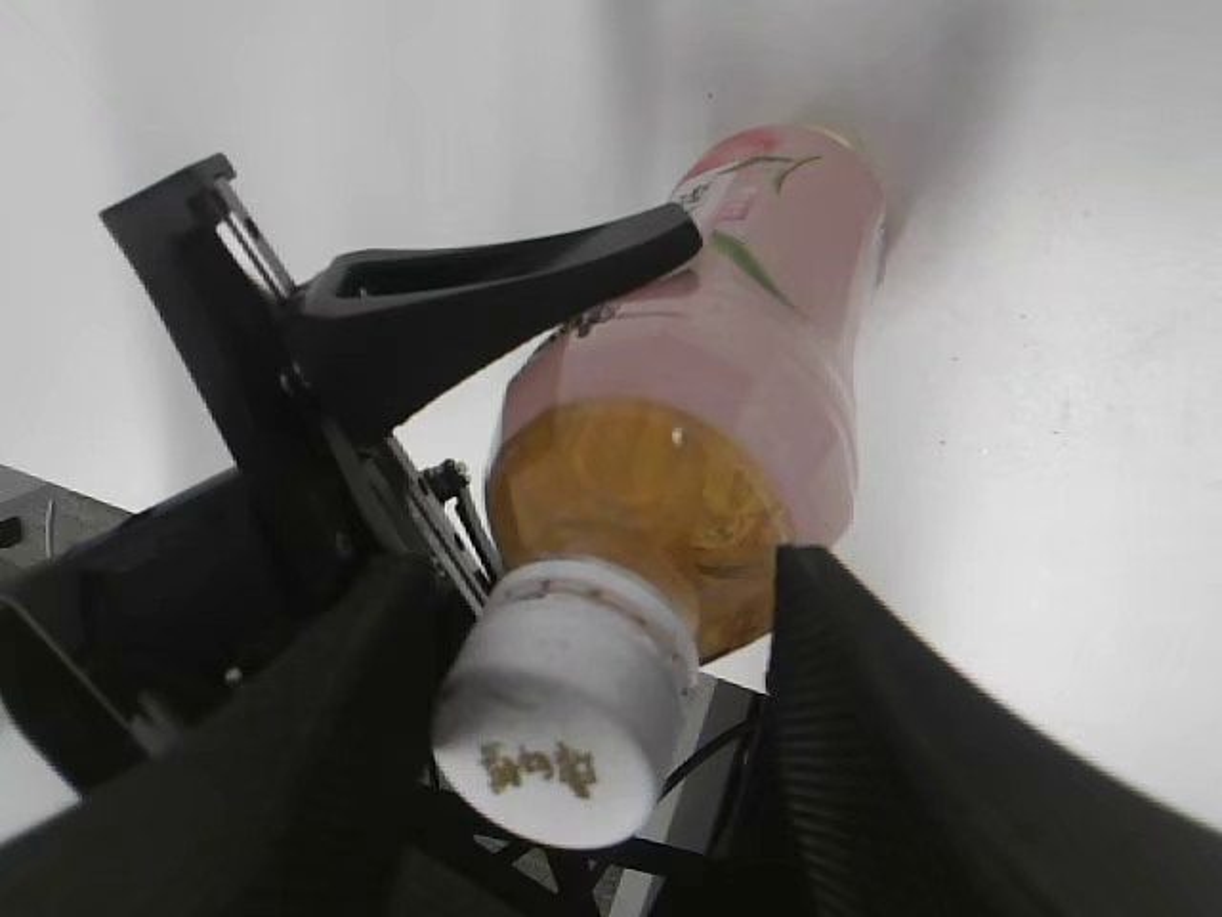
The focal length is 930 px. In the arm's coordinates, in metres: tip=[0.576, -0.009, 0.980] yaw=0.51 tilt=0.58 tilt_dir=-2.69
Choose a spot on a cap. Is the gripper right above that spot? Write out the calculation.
Cap: pixel (564, 698)
Spot straight below the gripper: (606, 620)
Offset right in the image ≈ 0.005 m (measured parallel to the ground, though from here the point appears left of the landing spot)
Offset up in the image ≈ 0.001 m
Image right, in the arm's axes = (cos(yaw), sin(yaw)) = (cos(0.51), sin(0.51)) = (0.873, 0.488)
Image up, in the arm's axes = (-sin(yaw), cos(yaw)) = (-0.488, 0.873)
Move = offset right * image right + offset up * image up = 0.005 * (0.873, 0.488) + 0.001 * (-0.488, 0.873) = (0.004, 0.003) m
Target = tip + move = (0.576, -0.009) + (0.004, 0.003) = (0.580, -0.006) m
Length of the move = sqrt(0.004^2 + 0.003^2) = 0.005 m
Lined up (within 0.02 m)? 0.005 < 0.02, so yes
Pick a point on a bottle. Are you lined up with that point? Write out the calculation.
Bottle: pixel (745, 383)
Spot straight below the gripper: (606, 620)
Offset right in the image ≈ 0.000 m
Offset up in the image ≈ 0.020 m
Image right, in the arm's axes = (cos(yaw), sin(yaw)) = (cos(0.51), sin(0.51)) = (0.873, 0.488)
Image up, in the arm's axes = (-sin(yaw), cos(yaw)) = (-0.488, 0.873)
Move = offset right * image right + offset up * image up = 0.000 * (0.873, 0.488) + 0.020 * (-0.488, 0.873) = (-0.010, 0.017) m
Target = tip + move = (0.576, -0.009) + (-0.010, 0.017) = (0.566, 0.008) m
Length of the move = sqrt((-0.010)^2 + 0.017^2) = 0.01972 m
Lined up (within 0.02 m)? 0.01972 < 0.02, so yes
